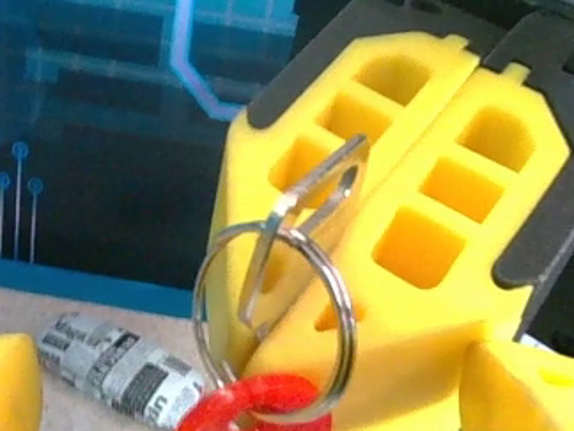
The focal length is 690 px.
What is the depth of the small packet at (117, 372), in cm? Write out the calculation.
True size ≈ 6.1 cm
Edges: (102, 401), (137, 335)
Size in pixels = √((137 − 102)² + (401 − 335)²) = 75 px
Depth = focal length × true size / size in pixels = 690 × 6.1 / 75 = 56.1 cm
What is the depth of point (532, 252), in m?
0.091
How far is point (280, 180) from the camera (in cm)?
10.6
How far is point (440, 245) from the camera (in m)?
0.095
